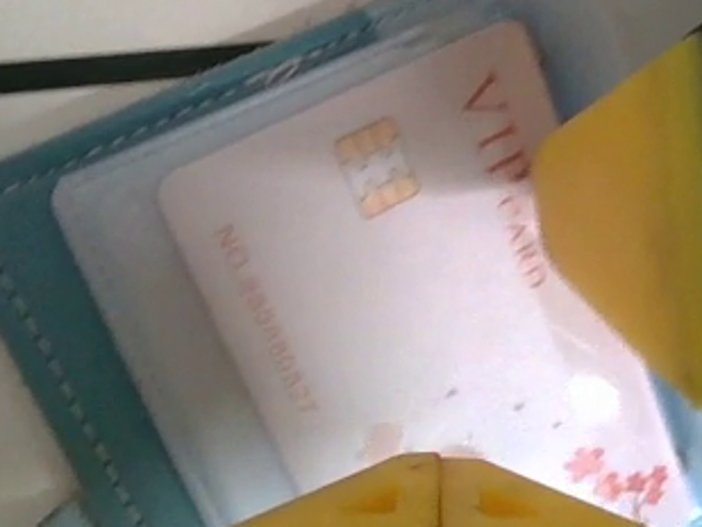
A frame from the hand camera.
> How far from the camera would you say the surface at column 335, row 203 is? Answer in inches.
4.6 in
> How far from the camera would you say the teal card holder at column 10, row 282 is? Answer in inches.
4.4 in
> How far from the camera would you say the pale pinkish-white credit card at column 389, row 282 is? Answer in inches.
4.8 in
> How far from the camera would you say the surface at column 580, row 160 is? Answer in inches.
3.7 in
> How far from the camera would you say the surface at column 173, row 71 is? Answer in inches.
4.5 in
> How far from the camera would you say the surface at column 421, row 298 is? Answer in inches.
4.9 in
